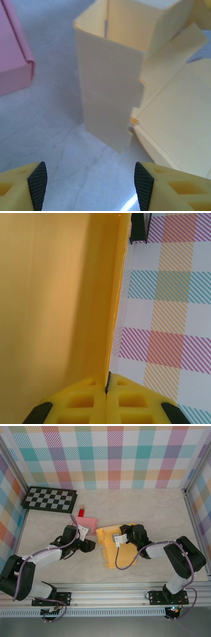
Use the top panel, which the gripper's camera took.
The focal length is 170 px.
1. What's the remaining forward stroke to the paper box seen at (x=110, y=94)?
Roughly 3 cm.
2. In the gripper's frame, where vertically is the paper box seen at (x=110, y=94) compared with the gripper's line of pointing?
Should be 3 cm up.
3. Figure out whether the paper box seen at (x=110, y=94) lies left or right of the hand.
It's right for the paper box seen at (x=110, y=94).
